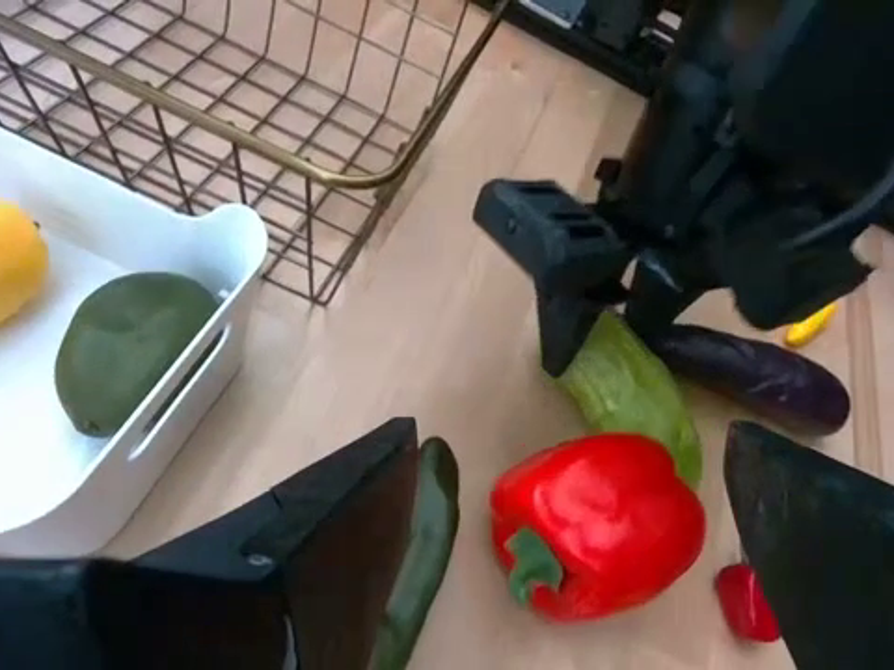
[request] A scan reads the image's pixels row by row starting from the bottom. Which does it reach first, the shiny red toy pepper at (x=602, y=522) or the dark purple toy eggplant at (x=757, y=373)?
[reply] The shiny red toy pepper
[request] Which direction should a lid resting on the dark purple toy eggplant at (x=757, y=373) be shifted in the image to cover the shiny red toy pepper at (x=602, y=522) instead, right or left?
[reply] Left
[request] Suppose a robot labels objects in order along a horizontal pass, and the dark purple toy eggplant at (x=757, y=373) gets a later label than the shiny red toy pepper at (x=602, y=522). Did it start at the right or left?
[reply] Left
